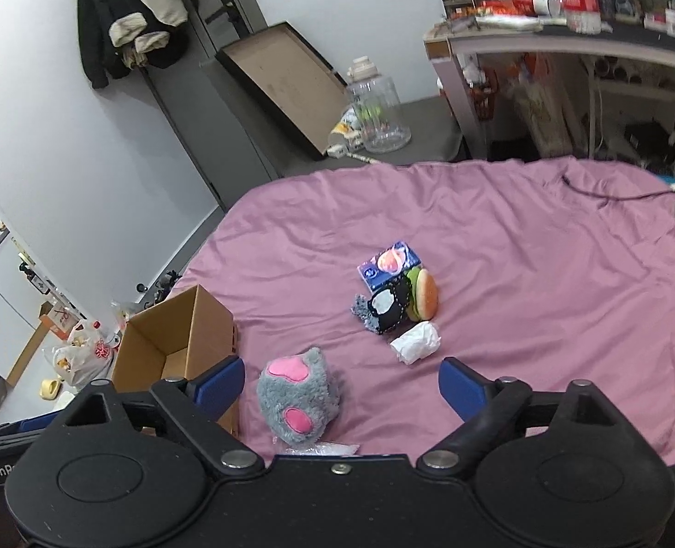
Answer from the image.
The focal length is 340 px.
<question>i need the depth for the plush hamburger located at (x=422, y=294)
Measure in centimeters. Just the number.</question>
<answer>35.8</answer>
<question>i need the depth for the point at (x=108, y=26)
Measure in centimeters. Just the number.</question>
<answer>84.0</answer>
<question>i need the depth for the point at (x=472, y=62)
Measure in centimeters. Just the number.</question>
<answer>77.4</answer>
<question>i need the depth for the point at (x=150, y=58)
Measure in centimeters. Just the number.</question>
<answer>104.0</answer>
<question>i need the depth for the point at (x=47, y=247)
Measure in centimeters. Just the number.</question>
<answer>105.1</answer>
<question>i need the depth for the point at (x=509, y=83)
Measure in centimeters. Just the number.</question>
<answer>70.5</answer>
